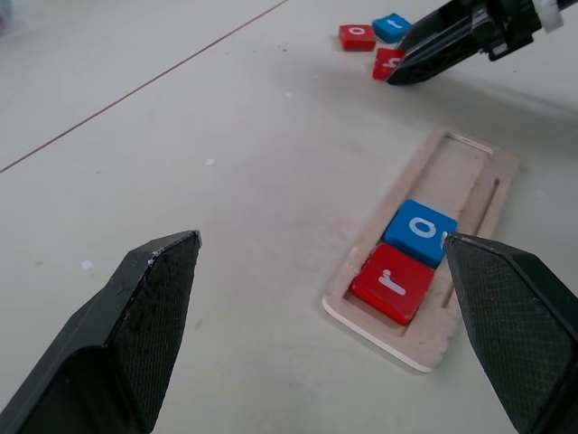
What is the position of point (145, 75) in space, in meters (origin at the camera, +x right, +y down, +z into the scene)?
(-0.119, -0.122, 0.299)

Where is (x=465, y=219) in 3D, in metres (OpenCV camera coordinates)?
(0.106, 0.000, 0.209)

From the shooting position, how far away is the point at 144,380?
0.224ft

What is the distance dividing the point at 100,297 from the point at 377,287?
133 mm

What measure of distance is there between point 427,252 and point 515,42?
174 mm

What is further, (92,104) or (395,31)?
(395,31)

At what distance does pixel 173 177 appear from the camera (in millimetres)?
227

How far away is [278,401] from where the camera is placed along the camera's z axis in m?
0.15

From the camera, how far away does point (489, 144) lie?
0.824 feet

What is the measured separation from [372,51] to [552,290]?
12.53 inches

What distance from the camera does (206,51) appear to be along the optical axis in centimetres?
32.6

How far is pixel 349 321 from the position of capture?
0.17 meters

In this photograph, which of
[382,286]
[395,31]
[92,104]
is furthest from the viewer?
[395,31]

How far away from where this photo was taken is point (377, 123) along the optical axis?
267 millimetres

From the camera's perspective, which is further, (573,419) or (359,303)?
(359,303)

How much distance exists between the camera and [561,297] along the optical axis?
0.07 m

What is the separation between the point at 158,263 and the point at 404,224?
0.15 m

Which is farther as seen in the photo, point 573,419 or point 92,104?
point 92,104

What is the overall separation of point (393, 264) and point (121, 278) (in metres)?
0.14

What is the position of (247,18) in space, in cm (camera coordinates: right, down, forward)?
(-4.2, -21.0, 37.0)

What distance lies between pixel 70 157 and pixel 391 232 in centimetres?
21.1

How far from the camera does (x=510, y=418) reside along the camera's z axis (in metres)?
0.07

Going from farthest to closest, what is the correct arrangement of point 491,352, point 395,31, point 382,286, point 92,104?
point 395,31, point 92,104, point 382,286, point 491,352
